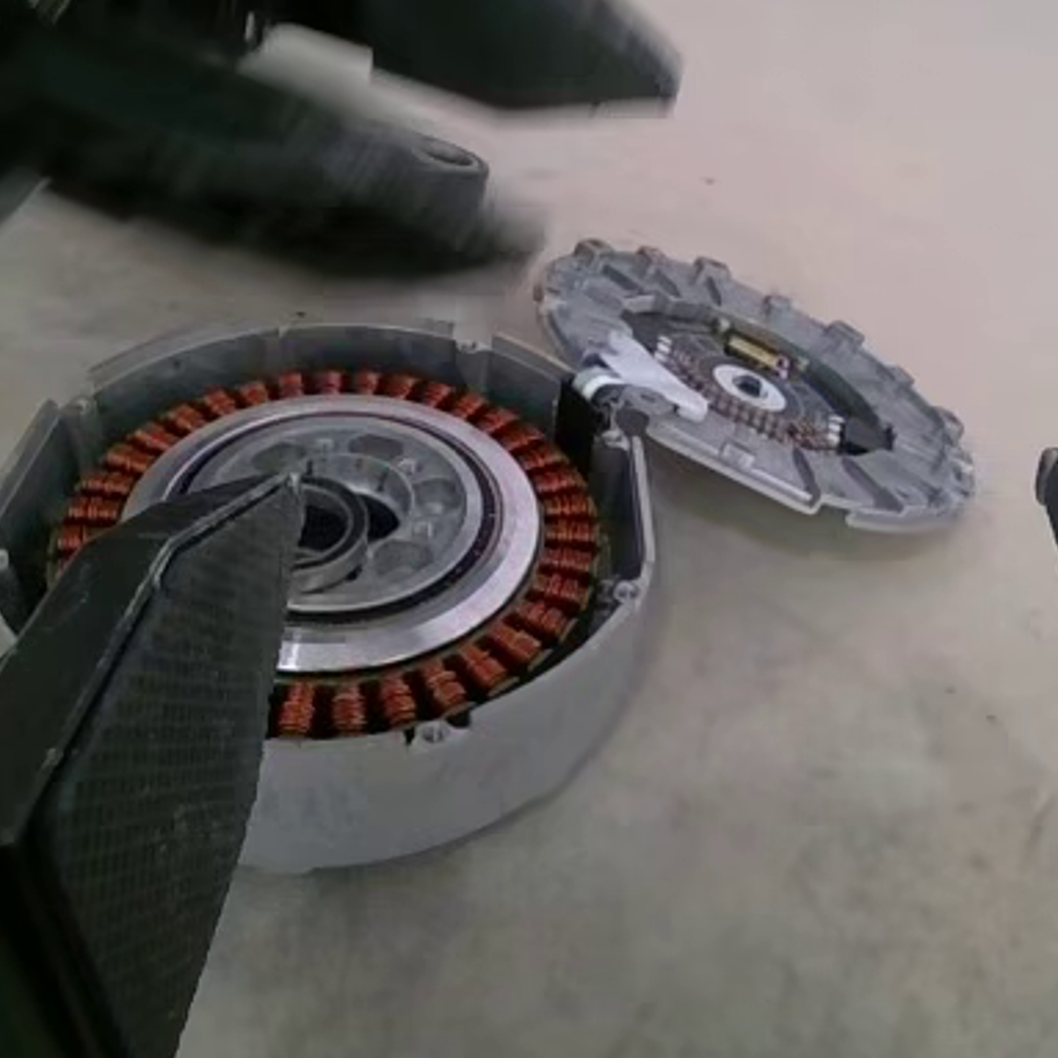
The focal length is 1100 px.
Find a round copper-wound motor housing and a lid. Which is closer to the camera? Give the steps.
Round copper-wound motor housing: at (462, 647), depth ≈ 12.0 cm
Lid: at (763, 393), depth ≈ 17.9 cm
Compare the depths: 12.0 < 17.9
Answer: round copper-wound motor housing
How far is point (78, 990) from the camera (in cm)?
6.1
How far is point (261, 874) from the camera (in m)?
0.115
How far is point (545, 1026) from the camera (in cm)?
10.6
